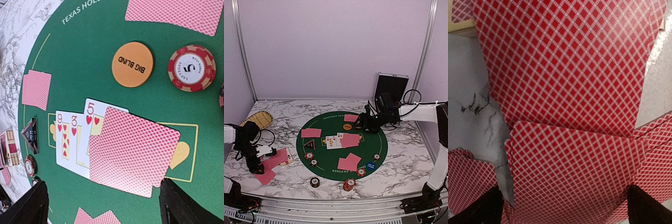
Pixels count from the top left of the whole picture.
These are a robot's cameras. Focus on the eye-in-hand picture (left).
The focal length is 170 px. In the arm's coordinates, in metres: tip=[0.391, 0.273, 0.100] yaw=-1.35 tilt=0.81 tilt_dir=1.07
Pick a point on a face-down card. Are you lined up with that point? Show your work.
Face-down card: pixel (134, 151)
Spot straight below the gripper: (154, 159)
Error right in the image ≈ -0.024 m
Error up in the image ≈ 0.007 m
Image right, in the arm's axes = (cos(yaw), sin(yaw)) = (cos(-1.35), sin(-1.35)) = (0.219, -0.976)
Image up, in the arm's axes = (-sin(yaw), cos(yaw)) = (0.976, 0.219)
Move = error right * image right + error up * image up = -0.024 * (0.219, -0.976) + 0.007 * (0.976, 0.219) = (0.002, 0.025) m
New position = tip + move = (0.391, 0.273) + (0.002, 0.025) = (0.393, 0.298) m
Length of the move = sqrt(0.002^2 + 0.025^2) = 0.025 m
Lined up (within 0.02 m)? 0.025 >= 0.02, so no
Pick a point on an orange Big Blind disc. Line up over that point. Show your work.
Orange Big Blind disc: pixel (132, 64)
Spot straight below the gripper: (154, 159)
Error right in the image ≈ -0.021 m
Error up in the image ≈ 0.099 m
Image right, in the arm's axes = (cos(yaw), sin(yaw)) = (cos(-1.35), sin(-1.35)) = (0.219, -0.976)
Image up, in the arm's axes = (-sin(yaw), cos(yaw)) = (0.976, 0.219)
Move = error right * image right + error up * image up = -0.021 * (0.219, -0.976) + 0.099 * (0.976, 0.219) = (0.092, 0.042) m
New position = tip + move = (0.391, 0.273) + (0.092, 0.042) = (0.483, 0.315) m
Length of the move = sqrt(0.092^2 + 0.042^2) = 0.101 m
Lined up already (within 0.02 m)? 0.101 >= 0.02, so no
